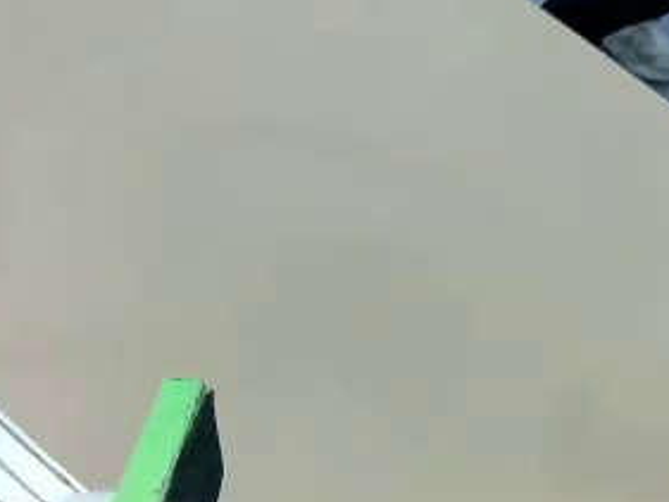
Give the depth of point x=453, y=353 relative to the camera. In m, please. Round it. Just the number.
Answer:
0.69
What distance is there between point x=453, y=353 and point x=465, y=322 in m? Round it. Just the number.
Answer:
0.03
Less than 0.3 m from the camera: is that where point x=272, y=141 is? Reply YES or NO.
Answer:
NO
